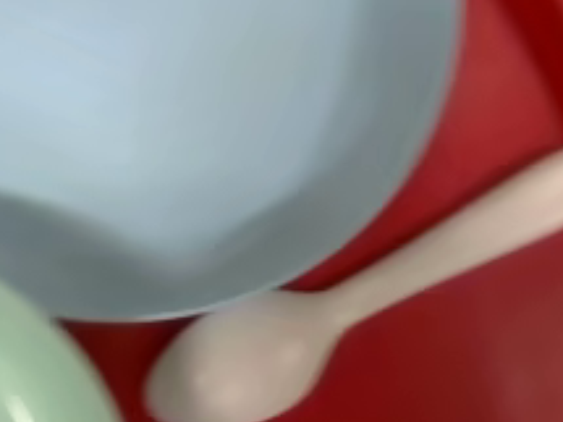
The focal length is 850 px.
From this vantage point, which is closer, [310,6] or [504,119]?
[310,6]

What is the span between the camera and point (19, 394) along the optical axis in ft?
0.676

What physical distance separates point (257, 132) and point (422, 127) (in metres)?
0.045

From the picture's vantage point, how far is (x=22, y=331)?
0.178 meters

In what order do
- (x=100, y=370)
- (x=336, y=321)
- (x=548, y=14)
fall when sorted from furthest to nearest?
(x=548, y=14) > (x=336, y=321) > (x=100, y=370)

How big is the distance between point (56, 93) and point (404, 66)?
0.312ft

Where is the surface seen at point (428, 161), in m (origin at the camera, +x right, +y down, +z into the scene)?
(0.044, -0.014, 0.258)

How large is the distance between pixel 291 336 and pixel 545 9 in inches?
5.07

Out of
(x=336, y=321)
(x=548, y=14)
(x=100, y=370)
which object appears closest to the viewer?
(x=100, y=370)

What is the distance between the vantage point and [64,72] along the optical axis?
0.732 ft

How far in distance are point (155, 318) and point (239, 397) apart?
3.6 cm

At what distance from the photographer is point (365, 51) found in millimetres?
251

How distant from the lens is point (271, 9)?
24.4 cm

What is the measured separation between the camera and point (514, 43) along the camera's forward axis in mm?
273

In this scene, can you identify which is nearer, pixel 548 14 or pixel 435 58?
pixel 435 58

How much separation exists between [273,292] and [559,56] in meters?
0.119

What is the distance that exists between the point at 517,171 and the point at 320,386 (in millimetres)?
93

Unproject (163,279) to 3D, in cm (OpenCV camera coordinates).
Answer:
(-3.1, 1.8, 22.2)

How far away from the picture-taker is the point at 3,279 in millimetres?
201

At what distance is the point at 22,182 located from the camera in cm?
21.6

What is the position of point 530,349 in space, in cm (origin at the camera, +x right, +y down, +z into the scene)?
(7.9, 4.4, 26.4)

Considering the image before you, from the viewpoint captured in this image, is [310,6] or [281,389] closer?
[281,389]

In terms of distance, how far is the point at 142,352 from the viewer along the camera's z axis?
22.2 cm
